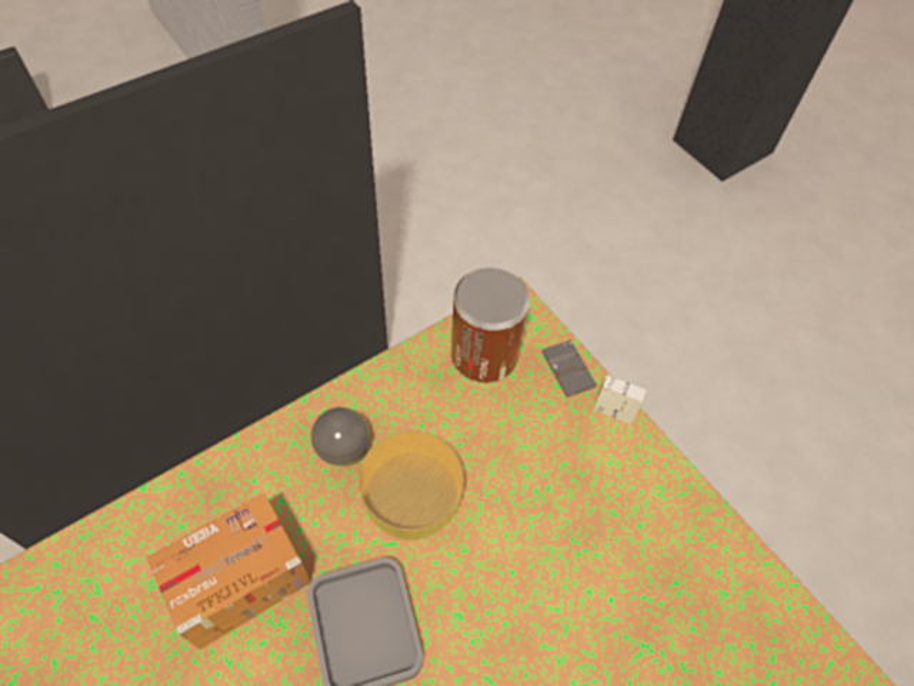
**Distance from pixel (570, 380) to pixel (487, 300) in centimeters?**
~14 cm

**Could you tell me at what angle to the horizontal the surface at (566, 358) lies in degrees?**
~0 degrees

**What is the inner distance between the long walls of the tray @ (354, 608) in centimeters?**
~7 cm

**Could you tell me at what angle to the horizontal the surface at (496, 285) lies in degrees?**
~0 degrees

